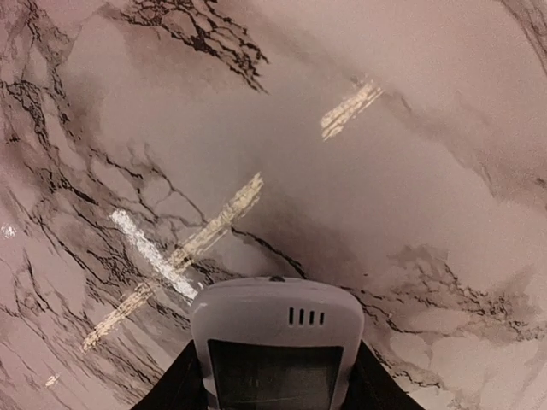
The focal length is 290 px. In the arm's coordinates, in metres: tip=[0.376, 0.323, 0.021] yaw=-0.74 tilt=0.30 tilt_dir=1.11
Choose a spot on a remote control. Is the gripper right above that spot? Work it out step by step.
Remote control: pixel (273, 329)
Going straight down, the gripper lands at: (273, 350)
Offset right in the image ≈ 0.002 m
Offset up in the image ≈ 0.023 m
Image right, in the arm's axes = (cos(yaw), sin(yaw)) = (cos(-0.74), sin(-0.74)) = (0.738, -0.674)
Image up, in the arm's axes = (-sin(yaw), cos(yaw)) = (0.674, 0.738)
Move = offset right · image right + offset up · image up = 0.002 · (0.738, -0.674) + 0.023 · (0.674, 0.738) = (0.017, 0.016) m
Goal = tip + move = (0.376, 0.323) + (0.017, 0.016) = (0.393, 0.339) m
Distance to move = √(0.017² + 0.016²) = 0.023 m
Lined up (within 0.02 m)? 0.023 ≥ 0.02, so no
